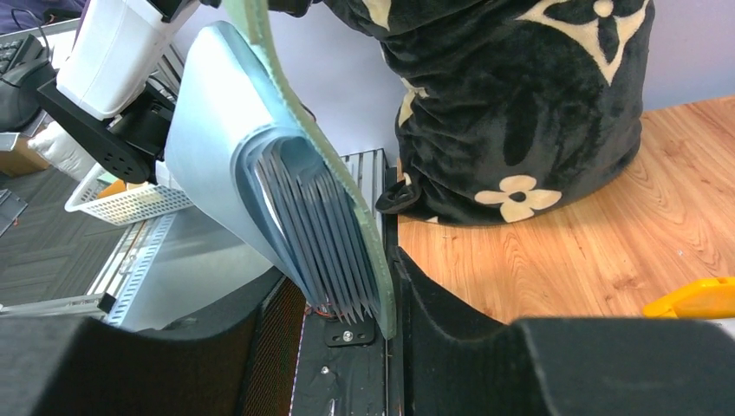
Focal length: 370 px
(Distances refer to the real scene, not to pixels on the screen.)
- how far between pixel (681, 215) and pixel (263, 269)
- 61.4 cm
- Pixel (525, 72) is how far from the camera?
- 39.5 cm
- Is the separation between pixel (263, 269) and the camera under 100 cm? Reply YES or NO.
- YES
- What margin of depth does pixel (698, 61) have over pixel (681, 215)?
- 9.6 cm
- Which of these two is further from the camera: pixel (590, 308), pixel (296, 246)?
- pixel (590, 308)
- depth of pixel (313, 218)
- 10.3 cm
